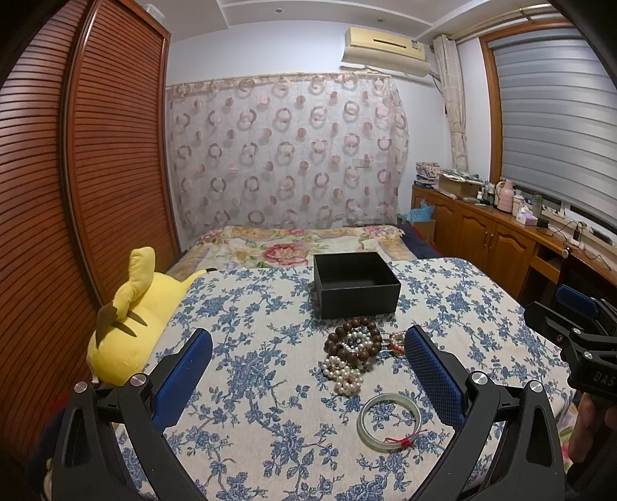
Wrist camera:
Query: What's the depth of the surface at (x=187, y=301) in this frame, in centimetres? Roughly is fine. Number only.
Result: 41
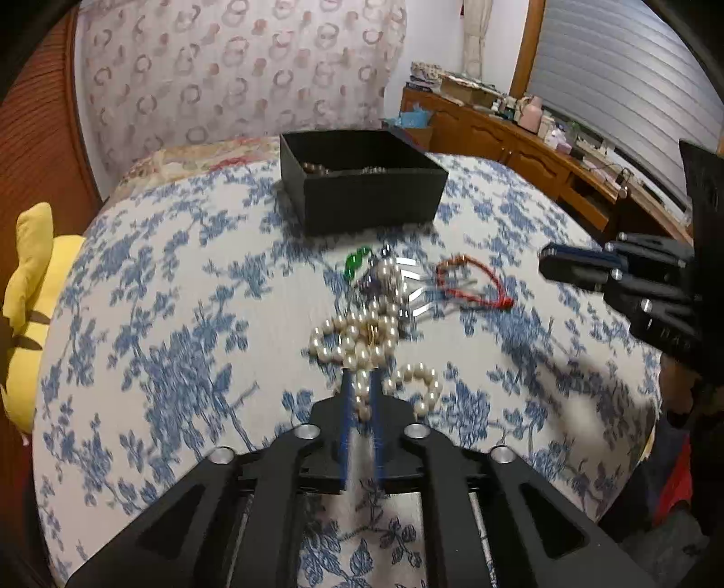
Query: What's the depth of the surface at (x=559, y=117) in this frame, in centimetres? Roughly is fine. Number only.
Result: 112
